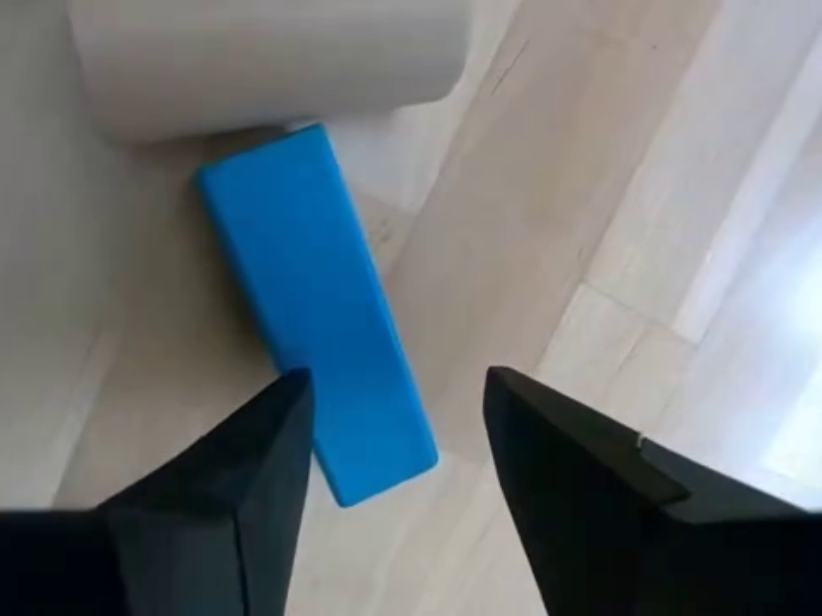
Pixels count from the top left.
If the photo were flipped upside down, which of the plain wooden cylinder @ column 271, row 62 or the blue bar @ column 312, row 308 would end up nearer the bottom edge?
=> The plain wooden cylinder
If the photo were rotated 90 degrees clockwise, which would be further right: the plain wooden cylinder @ column 271, row 62 or the blue bar @ column 312, row 308?
=> The plain wooden cylinder
